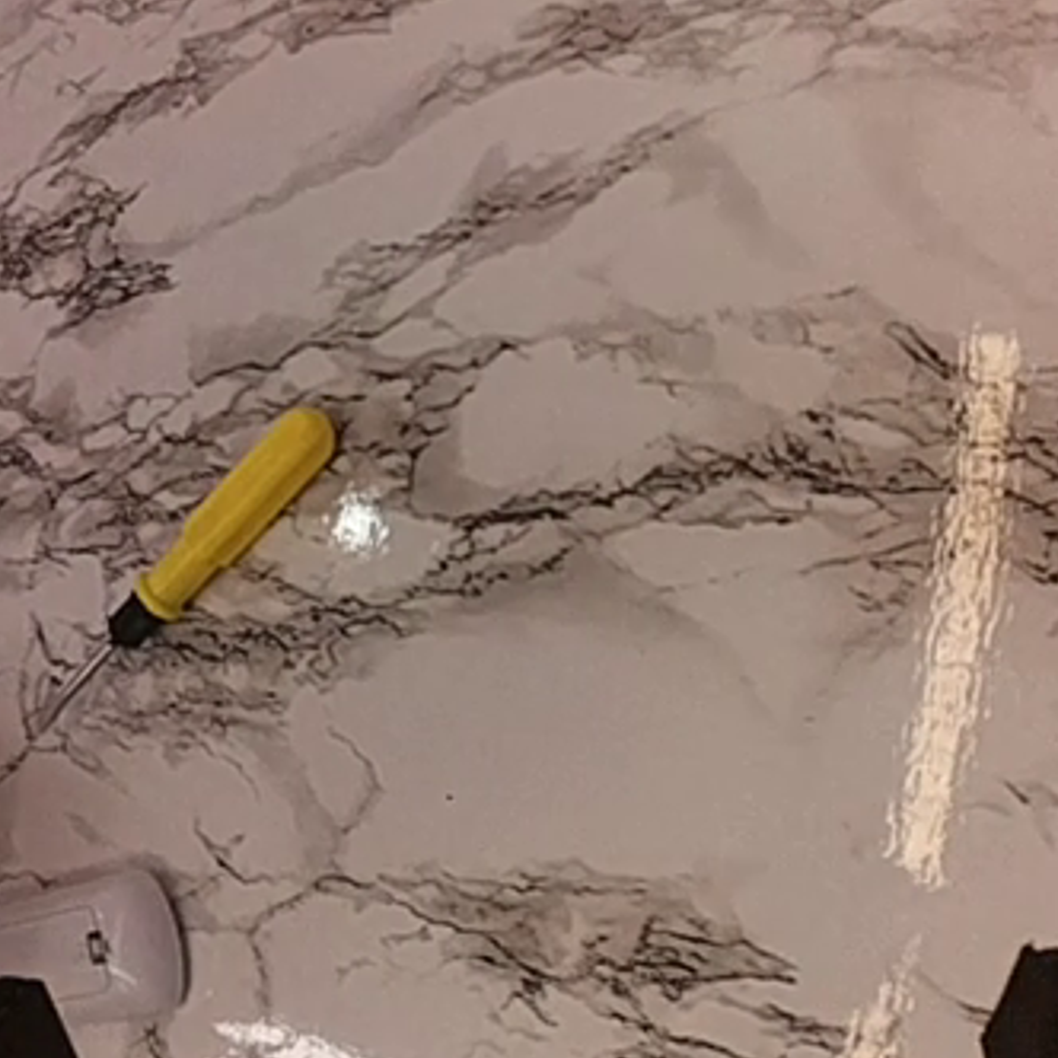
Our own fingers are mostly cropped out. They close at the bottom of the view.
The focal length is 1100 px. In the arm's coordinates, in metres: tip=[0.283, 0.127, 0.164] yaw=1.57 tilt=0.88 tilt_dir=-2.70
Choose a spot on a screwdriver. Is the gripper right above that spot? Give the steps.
Screwdriver: pixel (297, 447)
Going straight down, the gripper lands at: (843, 902)
Error right in the picture ≈ -0.146 m
Error up in the picture ≈ 0.128 m
Picture right, in the arm's axes = (cos(yaw), sin(yaw)) = (cos(1.57), sin(1.57)) = (0.001, 1.000)
Picture up, in the arm's axes = (-sin(yaw), cos(yaw)) = (-1.000, 0.001)
Move = error right × picture right + error up × picture up = -0.146 × (0.001, 1.000) + 0.128 × (-1.000, 0.001) = (-0.128, -0.146) m
New position = tip + move = (0.283, 0.127) + (-0.128, -0.146) = (0.155, -0.019) m
Distance to move = √((-0.128)² + (-0.146)²) = 0.194 m
Lined up (within 0.02 m)? 0.194 ≥ 0.02, so no
